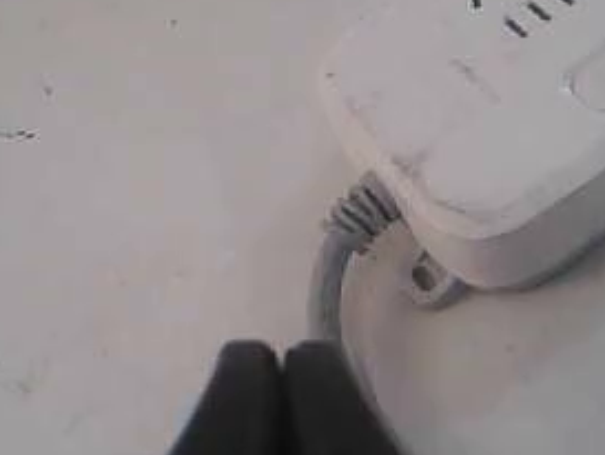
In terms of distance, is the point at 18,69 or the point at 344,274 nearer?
the point at 344,274

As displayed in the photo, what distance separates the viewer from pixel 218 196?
0.880 ft

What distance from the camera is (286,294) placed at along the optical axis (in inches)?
9.74

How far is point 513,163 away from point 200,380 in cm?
8.4

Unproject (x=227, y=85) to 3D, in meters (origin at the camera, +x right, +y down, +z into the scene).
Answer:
(-0.020, -0.038, 0.287)

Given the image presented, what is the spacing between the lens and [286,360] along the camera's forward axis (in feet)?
0.370

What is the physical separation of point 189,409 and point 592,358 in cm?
8.5

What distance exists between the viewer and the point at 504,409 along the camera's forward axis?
0.719 ft

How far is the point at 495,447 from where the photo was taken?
0.708 ft

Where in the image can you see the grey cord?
(337, 280)

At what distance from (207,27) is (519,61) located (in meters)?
0.108

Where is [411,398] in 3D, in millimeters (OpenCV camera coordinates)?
(22, 34, 226)

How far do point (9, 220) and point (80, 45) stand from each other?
0.196 feet

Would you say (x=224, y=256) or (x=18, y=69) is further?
(x=18, y=69)

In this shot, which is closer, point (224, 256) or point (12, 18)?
point (224, 256)

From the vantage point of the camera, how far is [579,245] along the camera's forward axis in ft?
0.759

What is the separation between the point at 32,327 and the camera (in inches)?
10.45

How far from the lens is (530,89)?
0.219 meters
